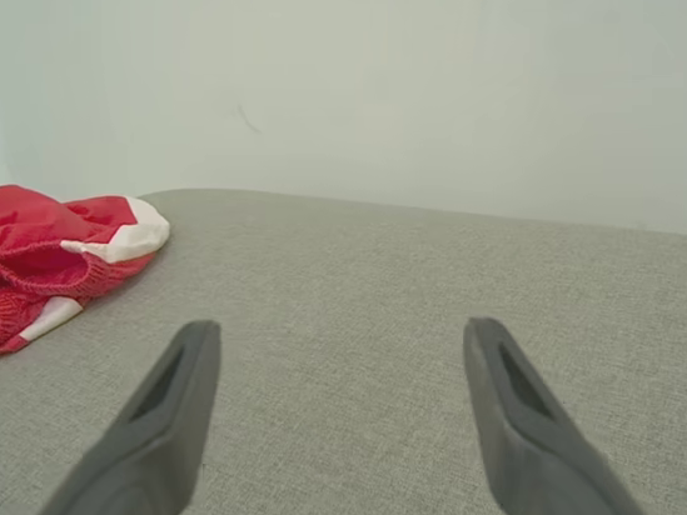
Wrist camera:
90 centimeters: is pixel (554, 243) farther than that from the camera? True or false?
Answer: false
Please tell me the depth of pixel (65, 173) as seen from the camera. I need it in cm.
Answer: 98 centimeters
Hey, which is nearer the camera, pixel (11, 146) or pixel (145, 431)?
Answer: pixel (145, 431)
